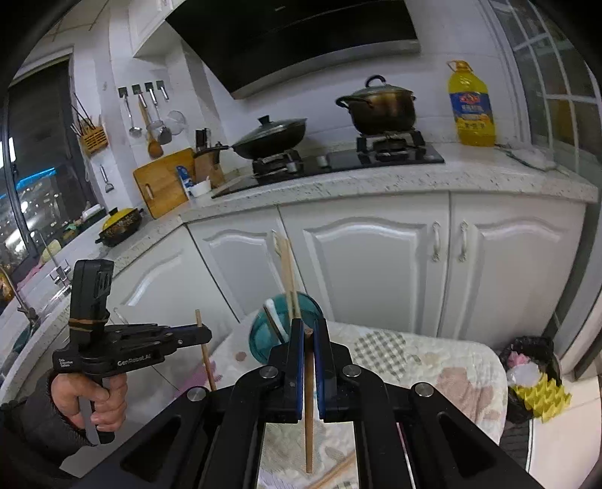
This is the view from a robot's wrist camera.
The point at (224, 105) lies at roughly 1012 mm from the camera.
Ranking the point at (403, 107) and the point at (179, 160) by depth, the farther comes out as the point at (179, 160).
Relative to the camera, the point at (366, 252) sits at a depth of 597 mm.
From the point at (179, 160) to the point at (264, 313) it is 1084 mm.
The point at (309, 119) lies at roughly 937 mm from the camera.
The point at (366, 252) and the point at (309, 119) sit about 755 mm from each other.
